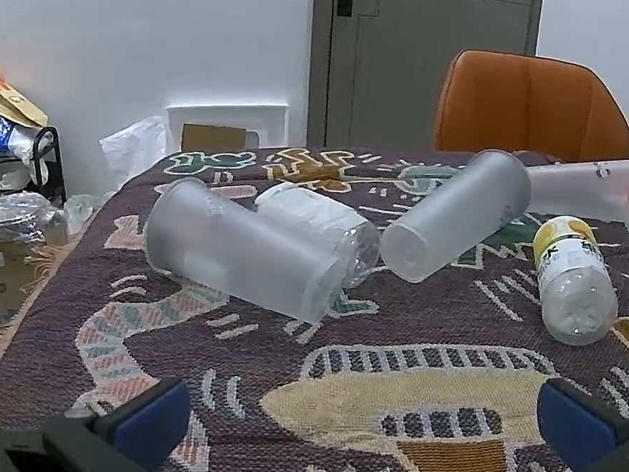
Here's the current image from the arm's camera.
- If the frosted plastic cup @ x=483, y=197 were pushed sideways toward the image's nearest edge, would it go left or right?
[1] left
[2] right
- 2
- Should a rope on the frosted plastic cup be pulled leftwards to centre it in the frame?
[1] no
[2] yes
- 2
